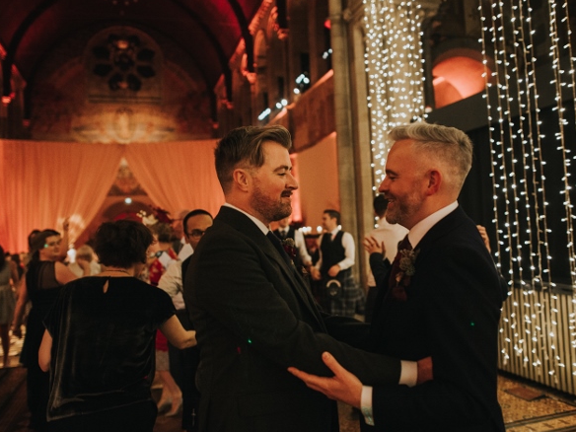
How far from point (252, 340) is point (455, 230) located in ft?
1.98

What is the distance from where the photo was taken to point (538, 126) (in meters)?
4.66

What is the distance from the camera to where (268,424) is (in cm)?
136

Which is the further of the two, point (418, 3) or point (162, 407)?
point (418, 3)

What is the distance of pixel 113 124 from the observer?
1985cm

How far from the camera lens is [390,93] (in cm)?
714

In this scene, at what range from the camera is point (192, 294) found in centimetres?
142

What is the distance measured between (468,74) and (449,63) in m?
0.53

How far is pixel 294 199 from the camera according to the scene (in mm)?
12426

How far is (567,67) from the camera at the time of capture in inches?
175

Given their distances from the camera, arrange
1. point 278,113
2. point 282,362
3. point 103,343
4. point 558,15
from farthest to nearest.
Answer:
point 278,113 > point 558,15 > point 103,343 > point 282,362

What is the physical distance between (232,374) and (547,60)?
27.3 ft

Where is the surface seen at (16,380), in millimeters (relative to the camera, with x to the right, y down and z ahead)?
(-3005, 1817, 5539)

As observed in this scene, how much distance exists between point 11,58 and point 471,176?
53.3 ft

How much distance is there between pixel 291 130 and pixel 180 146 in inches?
205

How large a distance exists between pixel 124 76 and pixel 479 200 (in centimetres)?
1732

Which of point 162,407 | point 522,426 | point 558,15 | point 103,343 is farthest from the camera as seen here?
point 558,15

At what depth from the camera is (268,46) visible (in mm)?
14346

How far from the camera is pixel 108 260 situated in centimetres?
219

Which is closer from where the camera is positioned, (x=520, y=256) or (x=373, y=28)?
(x=520, y=256)

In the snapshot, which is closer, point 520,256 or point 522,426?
point 522,426

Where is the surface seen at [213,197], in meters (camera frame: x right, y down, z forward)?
(-2.43, -0.59, 16.54)

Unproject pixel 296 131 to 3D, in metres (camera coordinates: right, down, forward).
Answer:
(0.20, -1.99, 12.03)
